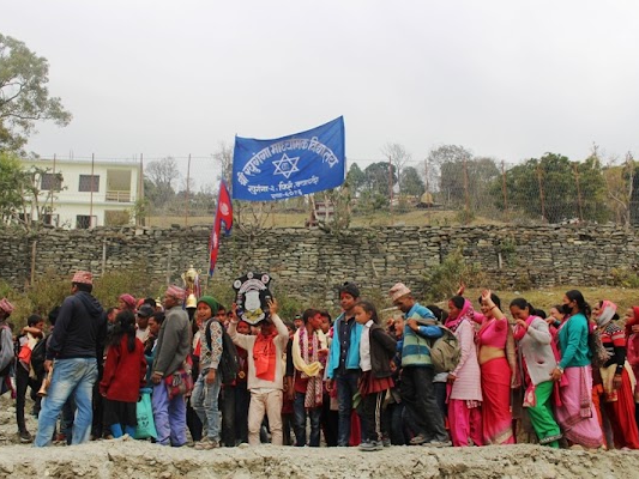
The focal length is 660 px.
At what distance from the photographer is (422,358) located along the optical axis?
21.9 ft

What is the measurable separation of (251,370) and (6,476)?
2.61m

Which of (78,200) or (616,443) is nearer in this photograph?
(616,443)

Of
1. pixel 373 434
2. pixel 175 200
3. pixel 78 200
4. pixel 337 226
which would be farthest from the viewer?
pixel 78 200

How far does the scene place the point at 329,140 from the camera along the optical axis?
617 inches

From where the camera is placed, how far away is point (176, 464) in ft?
18.7

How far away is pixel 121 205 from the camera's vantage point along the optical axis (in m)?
28.9

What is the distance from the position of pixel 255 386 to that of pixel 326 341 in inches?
57.6

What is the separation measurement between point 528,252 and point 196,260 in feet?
32.1

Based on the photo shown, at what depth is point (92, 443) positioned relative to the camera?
5.99 m

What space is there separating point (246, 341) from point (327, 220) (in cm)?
1263

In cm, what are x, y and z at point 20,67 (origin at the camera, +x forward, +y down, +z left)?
(2609, -688, 1193)

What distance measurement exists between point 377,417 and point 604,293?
1249cm

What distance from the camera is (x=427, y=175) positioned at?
21852 mm

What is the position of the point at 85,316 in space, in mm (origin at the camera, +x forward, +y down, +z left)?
(6449, 762, 2304)

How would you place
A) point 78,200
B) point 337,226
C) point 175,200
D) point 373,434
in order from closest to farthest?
1. point 373,434
2. point 337,226
3. point 175,200
4. point 78,200

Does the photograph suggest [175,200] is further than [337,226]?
Yes

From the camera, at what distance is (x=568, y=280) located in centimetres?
1918

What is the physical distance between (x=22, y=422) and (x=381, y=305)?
36.0ft

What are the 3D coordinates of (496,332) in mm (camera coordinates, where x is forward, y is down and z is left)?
(6907, 967, -1845)

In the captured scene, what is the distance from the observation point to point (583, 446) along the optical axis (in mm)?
6719

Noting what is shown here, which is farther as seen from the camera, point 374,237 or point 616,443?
point 374,237

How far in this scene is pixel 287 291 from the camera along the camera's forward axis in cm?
1858
